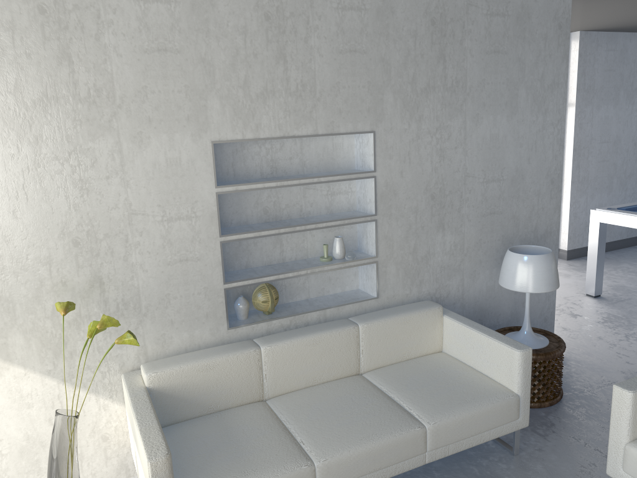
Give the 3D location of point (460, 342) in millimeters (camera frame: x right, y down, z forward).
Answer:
(807, 590, 3144)

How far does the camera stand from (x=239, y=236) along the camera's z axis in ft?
9.38

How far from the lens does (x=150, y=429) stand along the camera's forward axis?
2.19m

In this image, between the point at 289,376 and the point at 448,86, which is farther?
the point at 448,86

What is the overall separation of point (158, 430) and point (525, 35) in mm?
3055

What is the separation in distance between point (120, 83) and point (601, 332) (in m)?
3.91

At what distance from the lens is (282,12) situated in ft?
8.99

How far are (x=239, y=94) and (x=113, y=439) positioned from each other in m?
1.83

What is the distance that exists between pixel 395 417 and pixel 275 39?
6.33 ft

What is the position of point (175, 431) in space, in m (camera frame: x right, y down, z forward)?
(-0.67, 0.89, 2.56)

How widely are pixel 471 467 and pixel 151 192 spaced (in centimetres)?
210

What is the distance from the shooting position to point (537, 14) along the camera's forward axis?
135 inches

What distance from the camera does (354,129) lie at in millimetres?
3035

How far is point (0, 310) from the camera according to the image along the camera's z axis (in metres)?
2.44

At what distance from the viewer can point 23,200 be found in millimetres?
2399

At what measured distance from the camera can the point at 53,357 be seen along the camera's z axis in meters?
2.57

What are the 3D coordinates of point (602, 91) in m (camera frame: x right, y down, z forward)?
(3.15, -1.63, 6.12)

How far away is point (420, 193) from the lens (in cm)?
330

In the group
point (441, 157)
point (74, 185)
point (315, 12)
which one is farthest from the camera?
point (441, 157)

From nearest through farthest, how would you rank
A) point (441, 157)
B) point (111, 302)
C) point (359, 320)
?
1. point (111, 302)
2. point (359, 320)
3. point (441, 157)

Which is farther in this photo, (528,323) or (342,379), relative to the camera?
(528,323)

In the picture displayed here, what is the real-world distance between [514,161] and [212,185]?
78.5 inches

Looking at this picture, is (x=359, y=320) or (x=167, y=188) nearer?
(x=167, y=188)
